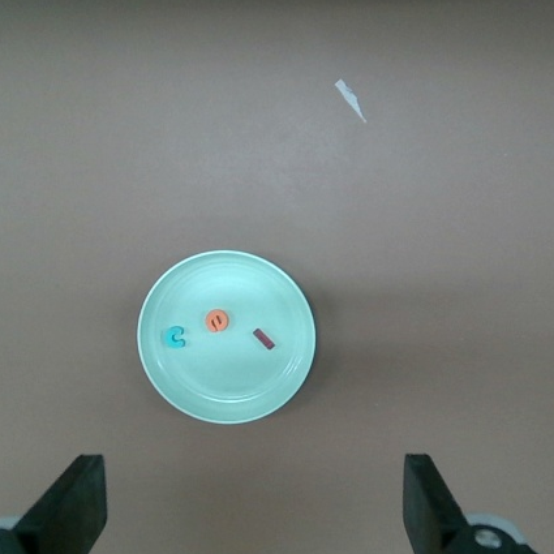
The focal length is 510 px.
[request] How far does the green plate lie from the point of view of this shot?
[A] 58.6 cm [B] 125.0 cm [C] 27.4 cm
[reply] A
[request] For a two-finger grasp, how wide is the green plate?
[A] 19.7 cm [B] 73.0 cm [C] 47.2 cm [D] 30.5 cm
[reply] A
